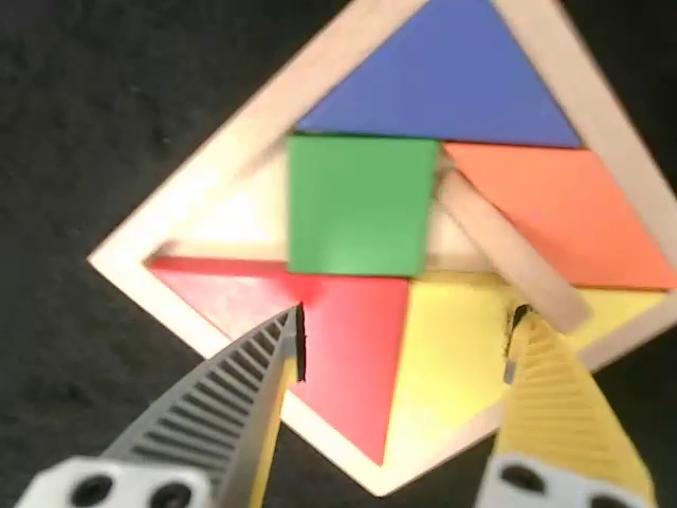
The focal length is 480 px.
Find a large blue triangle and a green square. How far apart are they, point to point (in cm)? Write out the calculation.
Large blue triangle: pixel (452, 76), depth ≈ 10.2 cm
Green square: pixel (361, 191), depth ≈ 11.2 cm
Difference across the image ≈ 2.9 cm
Depth difference = 11.2 − 10.2 = 1.0 cm
Straight-line distance = √(difference across the image² + depth difference²) = √(2.9² + 1.0²) = 3.1 cm
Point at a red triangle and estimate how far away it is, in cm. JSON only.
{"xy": [355, 314], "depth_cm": 12.7}
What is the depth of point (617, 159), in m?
0.111
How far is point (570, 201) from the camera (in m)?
0.116
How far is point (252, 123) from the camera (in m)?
0.106
